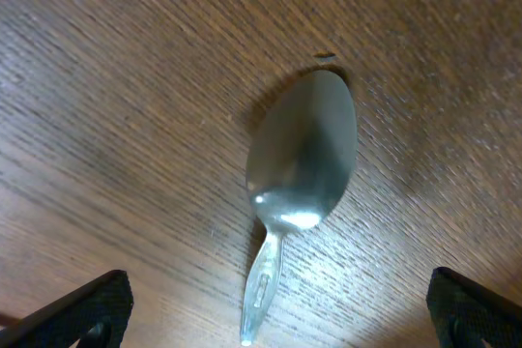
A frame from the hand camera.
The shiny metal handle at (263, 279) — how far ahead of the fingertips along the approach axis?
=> Around 0.6 inches to go.
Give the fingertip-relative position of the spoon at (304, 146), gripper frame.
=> Move the gripper 0.3 inches to the right, 1.7 inches up and 0.2 inches forward.
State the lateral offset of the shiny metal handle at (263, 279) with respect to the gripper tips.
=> Looks like 0.2 inches to the left.
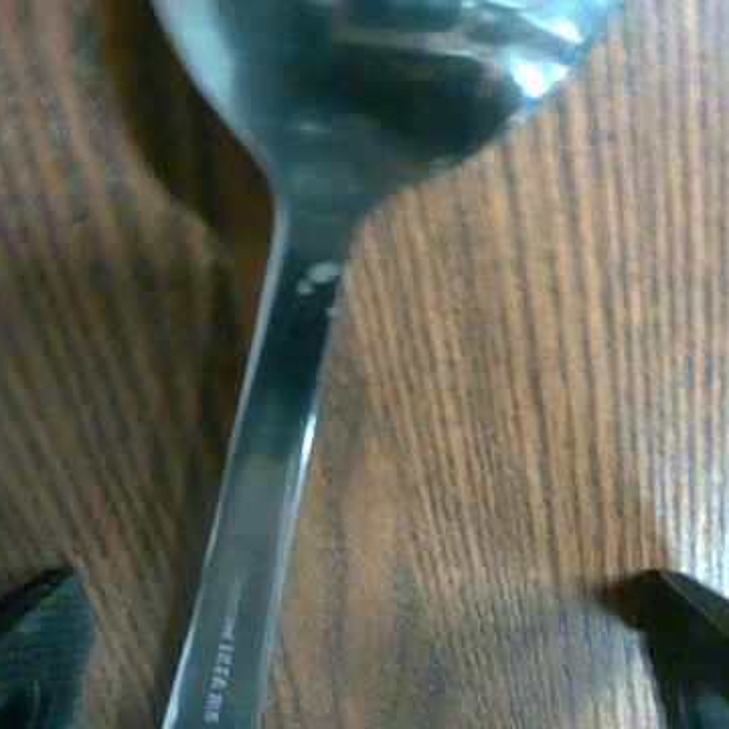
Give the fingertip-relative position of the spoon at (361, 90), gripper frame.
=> Move the gripper 0.0 inches to the right, 2.7 inches up and 0.6 inches back.
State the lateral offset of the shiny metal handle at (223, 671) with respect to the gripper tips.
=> Looks like 0.8 inches to the left.
